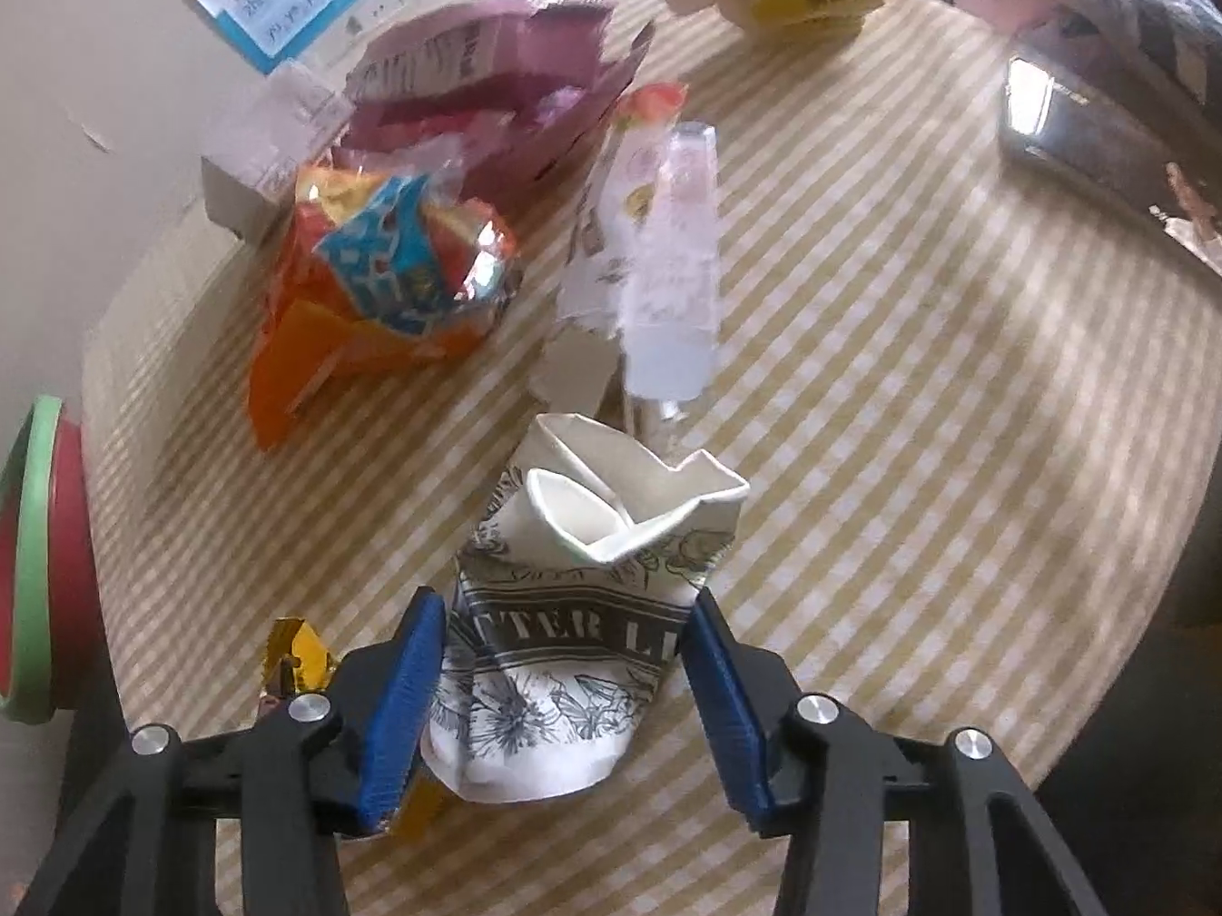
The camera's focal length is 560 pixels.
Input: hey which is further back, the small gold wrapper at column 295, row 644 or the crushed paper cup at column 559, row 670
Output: small gold wrapper
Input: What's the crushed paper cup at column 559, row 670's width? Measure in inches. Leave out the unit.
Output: 2.0
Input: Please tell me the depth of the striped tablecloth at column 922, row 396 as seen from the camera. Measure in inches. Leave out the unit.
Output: 5.0
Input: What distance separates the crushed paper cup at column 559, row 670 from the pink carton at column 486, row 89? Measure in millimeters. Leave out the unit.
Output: 183
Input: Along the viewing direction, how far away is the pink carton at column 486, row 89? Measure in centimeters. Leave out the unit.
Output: 16.1
